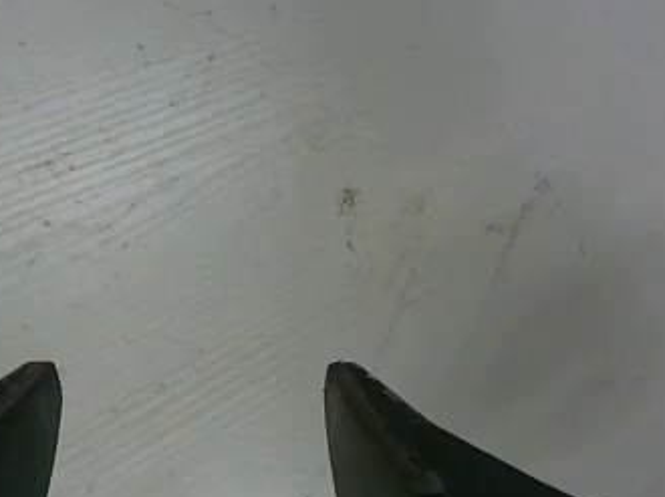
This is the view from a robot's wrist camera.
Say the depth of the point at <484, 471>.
About 92 mm.
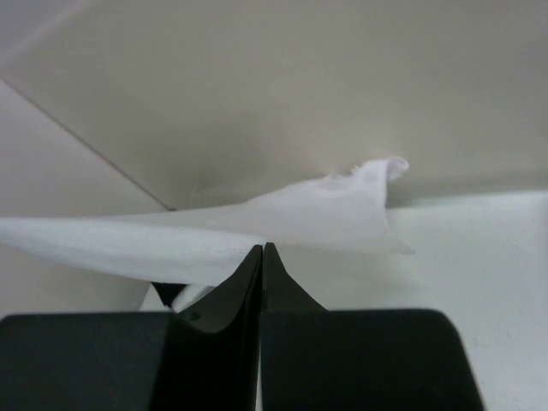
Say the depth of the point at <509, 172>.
About 545 mm.
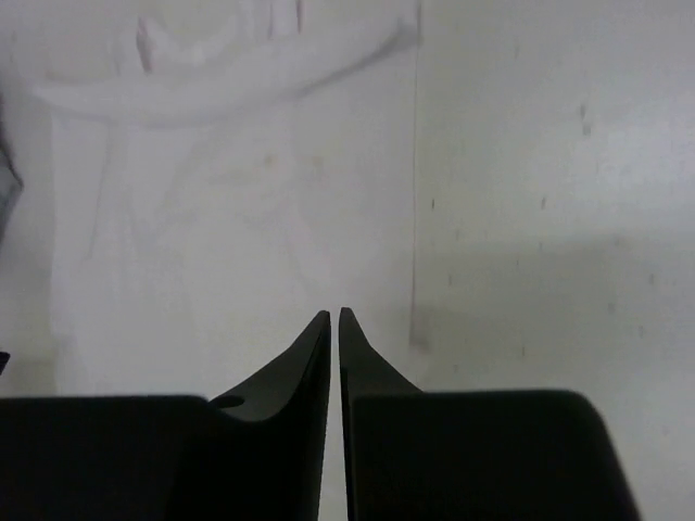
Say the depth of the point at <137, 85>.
About 323 mm.
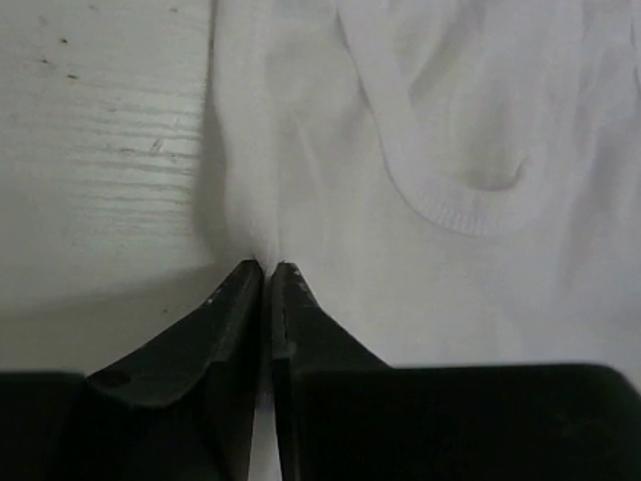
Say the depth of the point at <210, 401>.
About 70 mm.
